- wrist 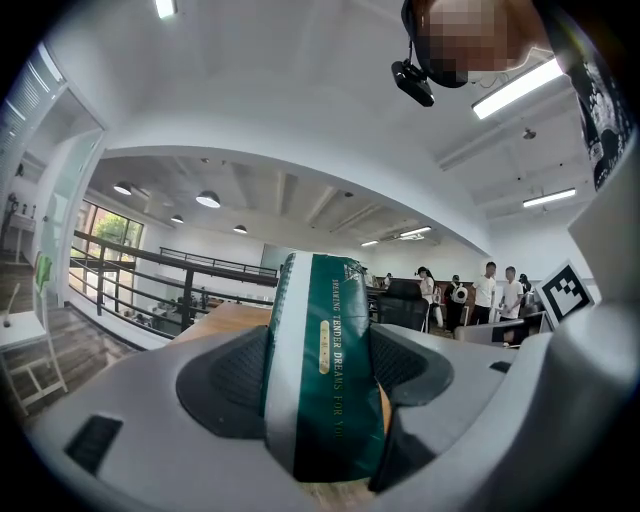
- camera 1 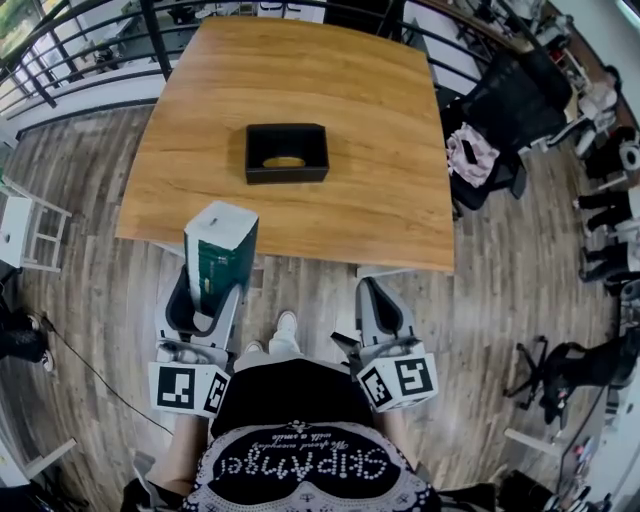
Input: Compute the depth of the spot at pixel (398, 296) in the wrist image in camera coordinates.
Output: 1.34 m.
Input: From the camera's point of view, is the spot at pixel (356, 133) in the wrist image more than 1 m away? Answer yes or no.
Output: Yes.
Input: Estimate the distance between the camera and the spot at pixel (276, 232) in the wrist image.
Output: 6.43 m.
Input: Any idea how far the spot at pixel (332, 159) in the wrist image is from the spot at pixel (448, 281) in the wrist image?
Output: 5.02 m.
